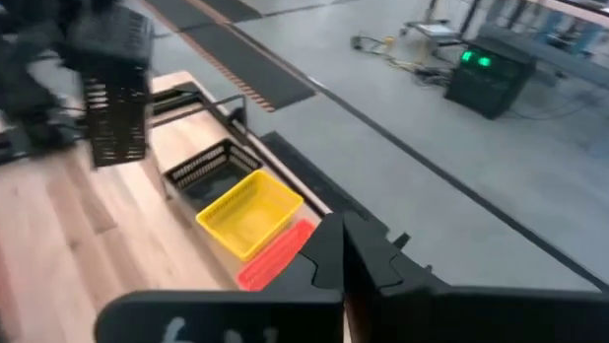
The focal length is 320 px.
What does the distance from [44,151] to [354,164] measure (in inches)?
64.30

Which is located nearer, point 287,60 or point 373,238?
point 373,238

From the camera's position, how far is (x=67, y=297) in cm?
50.9

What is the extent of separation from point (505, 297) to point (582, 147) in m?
3.312

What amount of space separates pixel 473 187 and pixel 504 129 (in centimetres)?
86.5

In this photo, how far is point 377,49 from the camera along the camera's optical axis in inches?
132.39

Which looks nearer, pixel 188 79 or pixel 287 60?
pixel 188 79

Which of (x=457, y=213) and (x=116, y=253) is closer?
(x=116, y=253)

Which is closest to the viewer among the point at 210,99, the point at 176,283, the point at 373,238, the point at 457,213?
the point at 373,238

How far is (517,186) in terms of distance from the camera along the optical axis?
81.99 inches

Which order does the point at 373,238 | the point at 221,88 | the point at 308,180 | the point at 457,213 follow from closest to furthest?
the point at 373,238 → the point at 308,180 → the point at 457,213 → the point at 221,88

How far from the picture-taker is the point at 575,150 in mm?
2454

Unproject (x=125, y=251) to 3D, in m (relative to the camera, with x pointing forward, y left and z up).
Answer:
(0.574, 0.325, -0.146)

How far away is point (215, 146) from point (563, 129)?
122.31 inches

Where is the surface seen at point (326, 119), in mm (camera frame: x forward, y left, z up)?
(2399, -168, 390)

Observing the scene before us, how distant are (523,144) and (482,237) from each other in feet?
3.743

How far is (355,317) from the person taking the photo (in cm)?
8.2

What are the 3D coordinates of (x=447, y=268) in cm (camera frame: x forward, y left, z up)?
(158.7, -72.4, -49.0)

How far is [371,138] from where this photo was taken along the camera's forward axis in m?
2.285

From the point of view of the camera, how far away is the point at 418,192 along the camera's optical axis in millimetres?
1946

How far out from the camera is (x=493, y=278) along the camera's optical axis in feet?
5.167

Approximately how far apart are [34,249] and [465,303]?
73.2cm

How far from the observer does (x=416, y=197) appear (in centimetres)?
191.8
